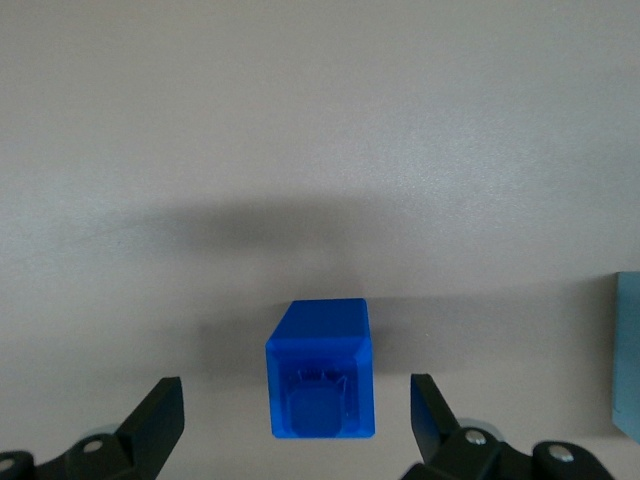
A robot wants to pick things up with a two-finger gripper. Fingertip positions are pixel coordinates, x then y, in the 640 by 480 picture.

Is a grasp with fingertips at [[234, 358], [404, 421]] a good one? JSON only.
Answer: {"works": true}

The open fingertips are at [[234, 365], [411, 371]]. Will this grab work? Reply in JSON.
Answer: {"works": true}

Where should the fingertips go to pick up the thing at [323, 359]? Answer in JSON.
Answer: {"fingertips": [[250, 371], [396, 371]]}

